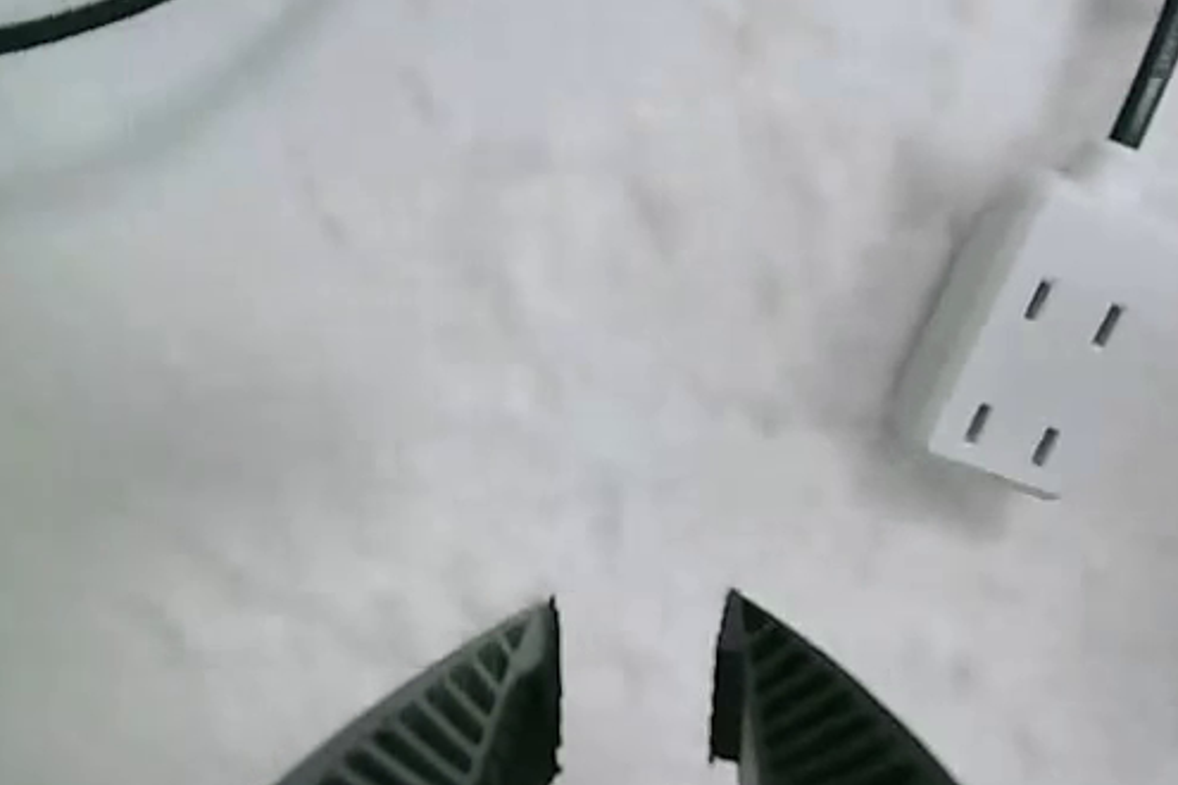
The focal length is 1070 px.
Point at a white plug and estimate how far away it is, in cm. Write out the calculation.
Position in the image: (1055, 315)
Edge pixels: (968, 465), (1134, 168)
Apparent size = √((1134 − 968)² + (465 − 168)²) = 340 px
Actual size ≈ 5.6 cm
Depth = focal length × actual size / apparent size = 1070 × 5.6 / 340 = 17.6 cm
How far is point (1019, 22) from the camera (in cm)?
17.3
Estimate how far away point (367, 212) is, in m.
0.190
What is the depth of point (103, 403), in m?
0.205
